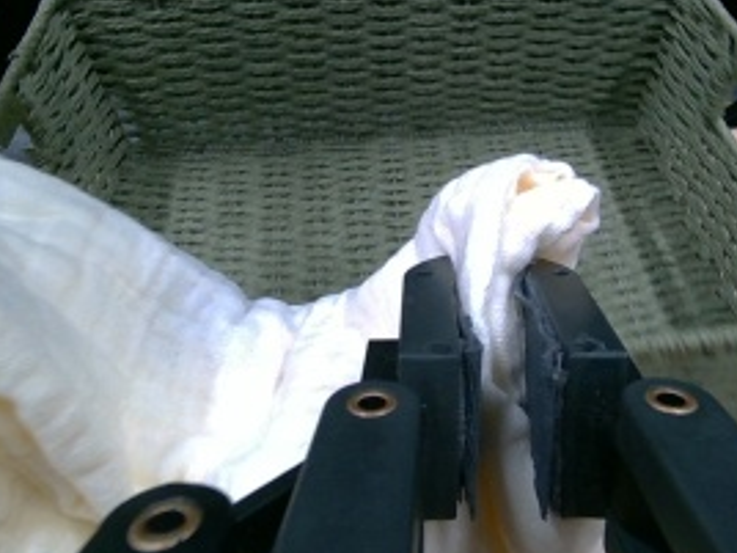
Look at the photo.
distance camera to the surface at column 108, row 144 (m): 0.398
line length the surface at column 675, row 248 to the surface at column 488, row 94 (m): 0.161
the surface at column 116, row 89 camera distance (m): 0.389
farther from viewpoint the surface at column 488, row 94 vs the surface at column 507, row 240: surface at column 488, row 94
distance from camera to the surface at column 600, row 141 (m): 0.417
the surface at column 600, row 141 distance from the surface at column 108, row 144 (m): 0.334
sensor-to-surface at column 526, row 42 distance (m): 0.374
